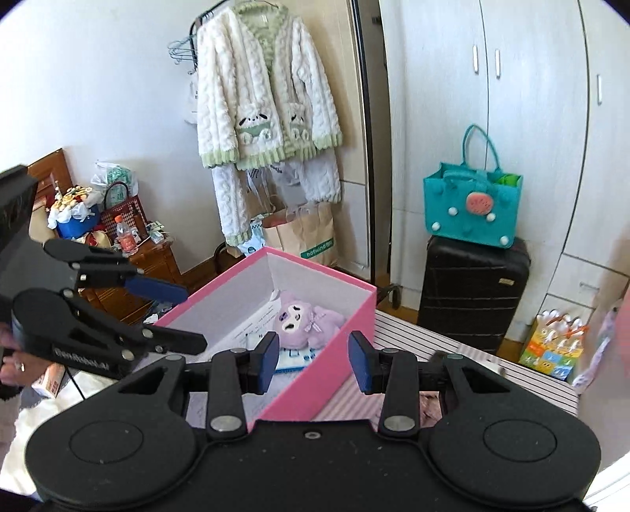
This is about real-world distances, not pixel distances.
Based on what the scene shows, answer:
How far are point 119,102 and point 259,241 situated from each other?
3.355ft

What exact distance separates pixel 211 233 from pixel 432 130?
4.365 ft

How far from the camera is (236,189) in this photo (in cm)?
104.5

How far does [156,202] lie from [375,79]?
1.225m

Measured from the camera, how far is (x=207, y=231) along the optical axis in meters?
1.655

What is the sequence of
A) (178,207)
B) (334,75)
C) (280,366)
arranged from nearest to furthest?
(280,366) < (334,75) < (178,207)

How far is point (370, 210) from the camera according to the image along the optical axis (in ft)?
3.151

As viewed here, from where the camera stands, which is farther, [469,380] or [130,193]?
[130,193]

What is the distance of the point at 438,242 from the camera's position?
2.881 feet

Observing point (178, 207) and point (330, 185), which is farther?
point (178, 207)

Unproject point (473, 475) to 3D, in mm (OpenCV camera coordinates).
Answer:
(28, 35, 36)

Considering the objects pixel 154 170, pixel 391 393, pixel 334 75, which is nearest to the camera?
pixel 391 393

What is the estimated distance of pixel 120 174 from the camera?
42.27 inches

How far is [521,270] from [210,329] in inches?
33.58

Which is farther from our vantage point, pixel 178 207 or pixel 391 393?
pixel 178 207

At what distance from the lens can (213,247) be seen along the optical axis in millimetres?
1729

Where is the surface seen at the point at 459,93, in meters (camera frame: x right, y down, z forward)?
(0.476, -0.578, 0.729)

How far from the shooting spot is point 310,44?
88.4 centimetres

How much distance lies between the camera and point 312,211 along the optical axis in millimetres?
1280

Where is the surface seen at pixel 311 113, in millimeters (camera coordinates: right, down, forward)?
(-2, -635, 1045)

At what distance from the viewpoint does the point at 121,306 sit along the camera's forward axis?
104.6 centimetres

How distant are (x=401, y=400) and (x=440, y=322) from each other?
103.1 centimetres

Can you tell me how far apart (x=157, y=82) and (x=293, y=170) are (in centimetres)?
87.5
